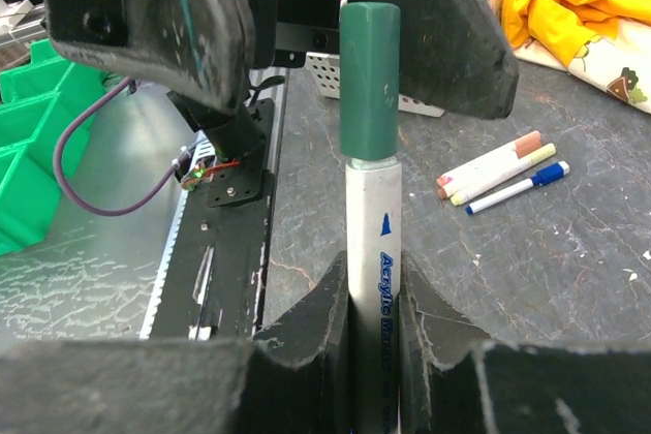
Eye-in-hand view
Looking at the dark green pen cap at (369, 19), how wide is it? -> 0.012m
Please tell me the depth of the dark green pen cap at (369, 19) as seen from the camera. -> 0.085m
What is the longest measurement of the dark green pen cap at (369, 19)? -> 0.030m
